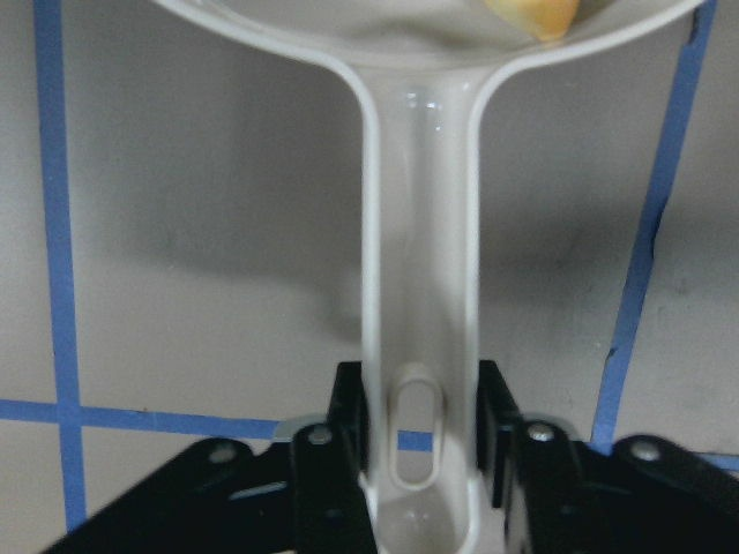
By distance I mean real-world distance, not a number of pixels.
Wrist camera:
A straight line from point 168,449 to point 58,180 would be twelve centimetres long.
Measured from the camera, point 103,461 is twenty-four centimetres away.
Between point 559,530 and point 266,191, the one closer to the camera is point 559,530.
